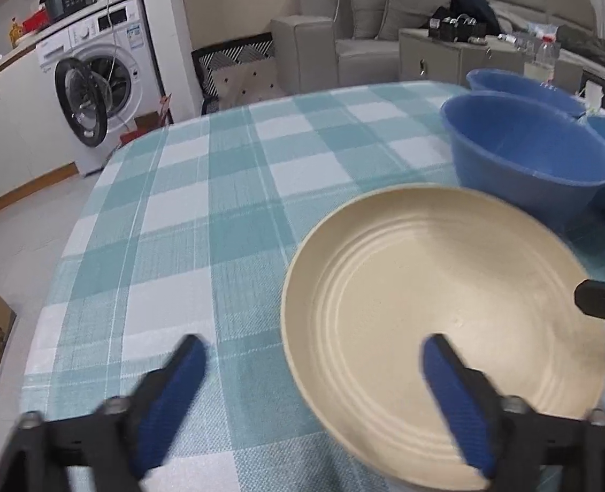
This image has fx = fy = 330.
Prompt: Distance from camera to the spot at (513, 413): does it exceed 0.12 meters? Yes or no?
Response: no

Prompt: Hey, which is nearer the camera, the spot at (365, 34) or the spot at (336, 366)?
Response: spot at (336, 366)

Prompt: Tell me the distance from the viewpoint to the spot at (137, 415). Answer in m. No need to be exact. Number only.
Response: 0.06

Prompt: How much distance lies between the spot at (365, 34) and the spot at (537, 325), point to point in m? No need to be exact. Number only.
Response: 1.94

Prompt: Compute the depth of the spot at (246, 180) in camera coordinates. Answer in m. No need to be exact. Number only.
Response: 0.36

